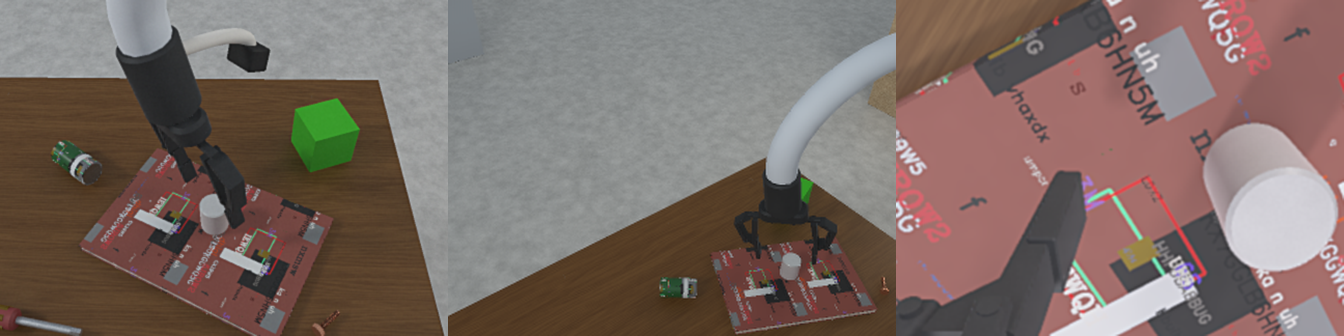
1. Please report the distance between the lens and point 1297,89.
approximately 17.1 centimeters
2. In this image, which is closer: the cylinder at 1269,198 or point 1129,189?
the cylinder at 1269,198
3. Point 999,135 is how far from the camera?
approximately 17.5 centimeters
